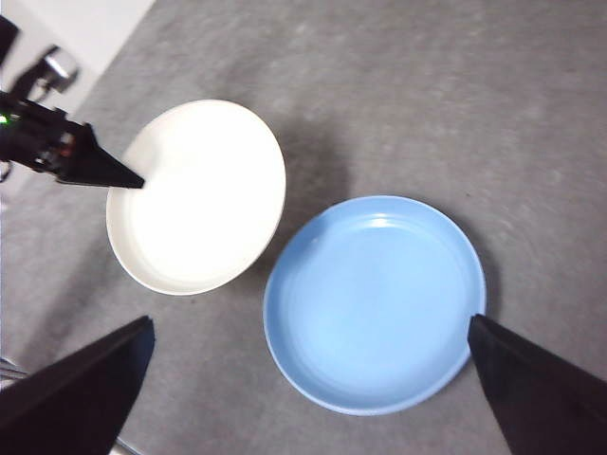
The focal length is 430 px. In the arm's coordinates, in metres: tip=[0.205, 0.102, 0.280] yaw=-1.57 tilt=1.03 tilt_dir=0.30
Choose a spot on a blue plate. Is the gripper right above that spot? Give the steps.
Blue plate: pixel (375, 303)
Where the gripper would land: (462, 444)
Offset right in the picture ≈ -0.054 m
Offset up in the picture ≈ 0.116 m
Picture right, in the arm's axes = (cos(yaw), sin(yaw)) = (cos(-1.57), sin(-1.57)) = (0.001, -1.000)
Picture up, in the arm's axes = (-sin(yaw), cos(yaw)) = (1.000, 0.001)
Move = offset right × picture right + offset up × picture up = -0.054 × (0.001, -1.000) + 0.116 × (1.000, 0.001) = (0.116, 0.054) m
New position = tip + move = (0.205, 0.102) + (0.116, 0.054) = (0.321, 0.156) m
Length of the move = √(0.116² + 0.054²) = 0.128 m
Lined up (within 0.02 m)? 0.128 ≥ 0.02, so no
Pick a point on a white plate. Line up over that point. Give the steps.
White plate: pixel (194, 209)
Where the gripper would land: (462, 444)
Offset right in the picture ≈ -0.219 m
Offset up in the picture ≈ 0.221 m
Picture right, in the arm's axes = (cos(yaw), sin(yaw)) = (cos(-1.57), sin(-1.57)) = (0.001, -1.000)
Picture up, in the arm's axes = (-sin(yaw), cos(yaw)) = (1.000, 0.001)
Move = offset right × picture right + offset up × picture up = -0.219 × (0.001, -1.000) + 0.221 × (1.000, 0.001) = (0.221, 0.219) m
New position = tip + move = (0.205, 0.102) + (0.221, 0.219) = (0.426, 0.321) m
Length of the move = √(0.221² + 0.219²) = 0.311 m
Lined up before moving (within 0.02 m)? 0.311 ≥ 0.02, so no
